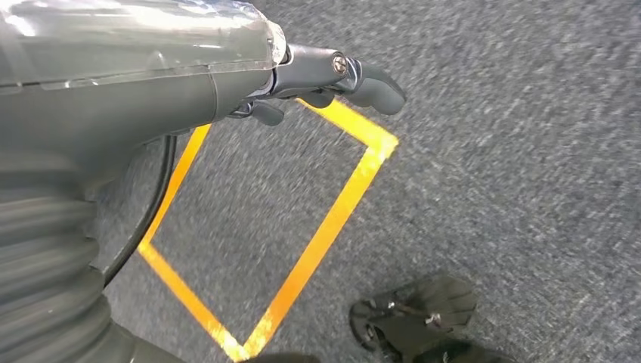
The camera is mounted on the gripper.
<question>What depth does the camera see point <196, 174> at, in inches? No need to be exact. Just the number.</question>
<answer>20</answer>
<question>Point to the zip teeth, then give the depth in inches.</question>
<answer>No zip teeth visible.</answer>
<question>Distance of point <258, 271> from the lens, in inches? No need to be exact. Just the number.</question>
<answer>18</answer>
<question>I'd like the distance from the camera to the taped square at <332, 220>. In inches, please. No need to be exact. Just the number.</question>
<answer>16</answer>
